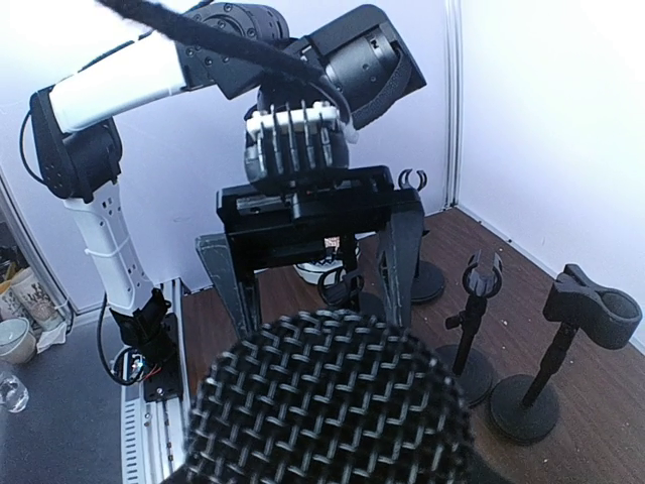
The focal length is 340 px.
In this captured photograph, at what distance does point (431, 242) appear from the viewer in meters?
0.735

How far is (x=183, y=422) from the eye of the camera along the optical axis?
43.1cm

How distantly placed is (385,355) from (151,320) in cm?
49.5

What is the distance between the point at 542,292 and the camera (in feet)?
1.839

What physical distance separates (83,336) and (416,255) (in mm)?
739

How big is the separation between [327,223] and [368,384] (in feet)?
0.401

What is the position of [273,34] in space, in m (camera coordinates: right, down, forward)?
(-0.039, -0.146, 0.213)

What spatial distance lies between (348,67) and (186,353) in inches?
21.18

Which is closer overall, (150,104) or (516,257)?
(150,104)

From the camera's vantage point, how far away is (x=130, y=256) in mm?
413

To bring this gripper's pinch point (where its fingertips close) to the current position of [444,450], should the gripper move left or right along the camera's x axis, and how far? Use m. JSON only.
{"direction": "right", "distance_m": 0.023}

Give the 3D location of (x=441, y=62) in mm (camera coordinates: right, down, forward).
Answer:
(268, -416, 698)

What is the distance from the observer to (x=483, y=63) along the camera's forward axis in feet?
2.062

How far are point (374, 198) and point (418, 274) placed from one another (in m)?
0.483

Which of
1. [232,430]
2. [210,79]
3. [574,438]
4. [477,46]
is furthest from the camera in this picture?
[477,46]

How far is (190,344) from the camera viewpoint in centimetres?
56.7

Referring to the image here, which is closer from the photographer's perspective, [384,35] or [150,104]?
[384,35]

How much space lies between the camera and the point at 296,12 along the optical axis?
53.8 cm

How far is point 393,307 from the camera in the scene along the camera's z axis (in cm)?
18.4

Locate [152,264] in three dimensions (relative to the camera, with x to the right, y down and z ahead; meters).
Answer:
(-0.388, 0.056, 0.691)

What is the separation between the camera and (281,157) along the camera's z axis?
4.23 inches

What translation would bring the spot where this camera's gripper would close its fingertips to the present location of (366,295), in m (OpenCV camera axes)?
(0.067, 0.045, 0.508)

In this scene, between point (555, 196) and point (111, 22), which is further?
point (555, 196)

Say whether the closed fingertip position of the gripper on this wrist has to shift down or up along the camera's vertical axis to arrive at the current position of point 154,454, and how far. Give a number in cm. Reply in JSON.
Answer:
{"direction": "down", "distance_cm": 25.6}

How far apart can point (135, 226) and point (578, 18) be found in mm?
923

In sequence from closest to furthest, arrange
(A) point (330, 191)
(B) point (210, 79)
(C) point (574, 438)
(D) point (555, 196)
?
(A) point (330, 191), (B) point (210, 79), (C) point (574, 438), (D) point (555, 196)

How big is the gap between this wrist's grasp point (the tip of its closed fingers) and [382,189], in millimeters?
128
